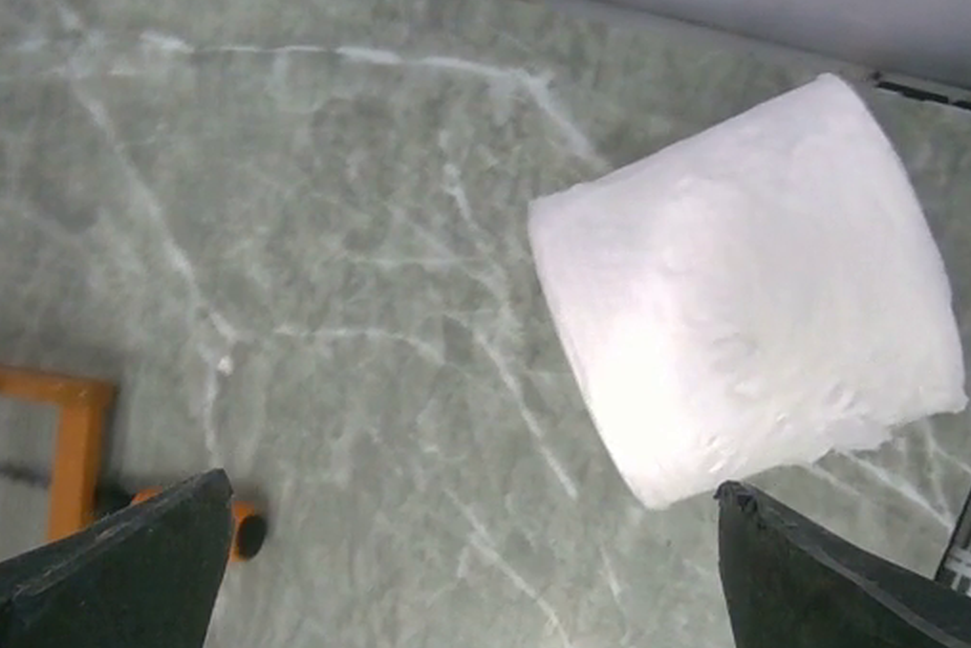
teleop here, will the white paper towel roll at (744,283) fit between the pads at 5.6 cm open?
no
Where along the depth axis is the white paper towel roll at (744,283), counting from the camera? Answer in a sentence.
The distance between the lens and the white paper towel roll at (744,283) is 8.9 in.
